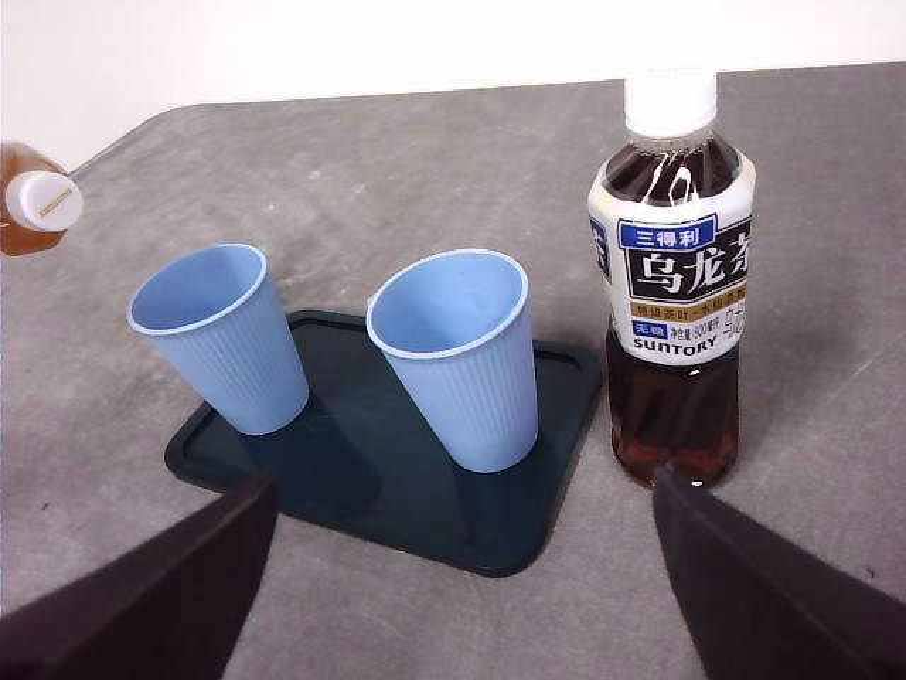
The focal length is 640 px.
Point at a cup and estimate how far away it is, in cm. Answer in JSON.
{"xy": [196, 291], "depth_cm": 41.2}
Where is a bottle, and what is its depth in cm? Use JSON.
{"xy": [671, 199], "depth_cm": 22.1}
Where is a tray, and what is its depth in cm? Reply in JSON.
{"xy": [360, 468], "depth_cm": 38.8}
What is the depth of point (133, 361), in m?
0.529
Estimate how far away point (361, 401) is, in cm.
43.0
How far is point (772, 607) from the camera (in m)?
0.082
